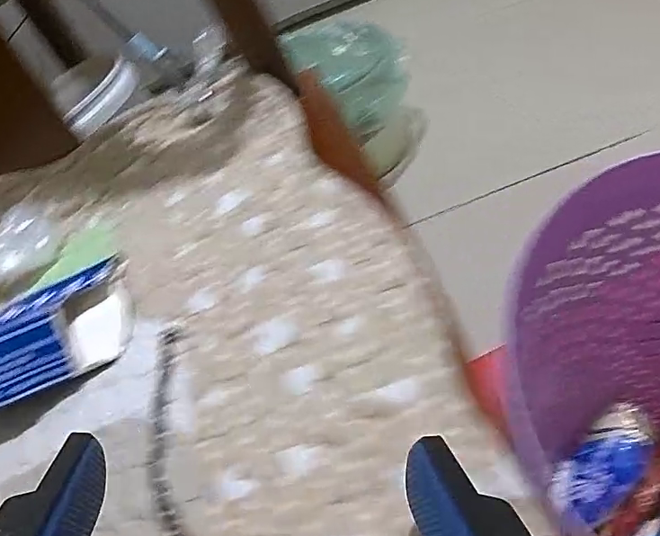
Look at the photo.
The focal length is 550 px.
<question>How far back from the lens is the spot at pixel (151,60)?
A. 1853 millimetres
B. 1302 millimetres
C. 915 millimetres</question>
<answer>C. 915 millimetres</answer>
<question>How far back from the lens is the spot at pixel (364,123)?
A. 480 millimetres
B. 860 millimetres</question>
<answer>B. 860 millimetres</answer>
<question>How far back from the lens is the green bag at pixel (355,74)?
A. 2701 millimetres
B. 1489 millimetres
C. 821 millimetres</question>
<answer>C. 821 millimetres</answer>
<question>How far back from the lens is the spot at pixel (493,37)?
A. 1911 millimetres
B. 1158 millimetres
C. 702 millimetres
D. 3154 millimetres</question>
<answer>B. 1158 millimetres</answer>
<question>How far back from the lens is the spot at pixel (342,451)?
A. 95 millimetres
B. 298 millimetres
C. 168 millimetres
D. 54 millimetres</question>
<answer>C. 168 millimetres</answer>
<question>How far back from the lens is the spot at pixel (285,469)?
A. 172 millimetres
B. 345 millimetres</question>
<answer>A. 172 millimetres</answer>
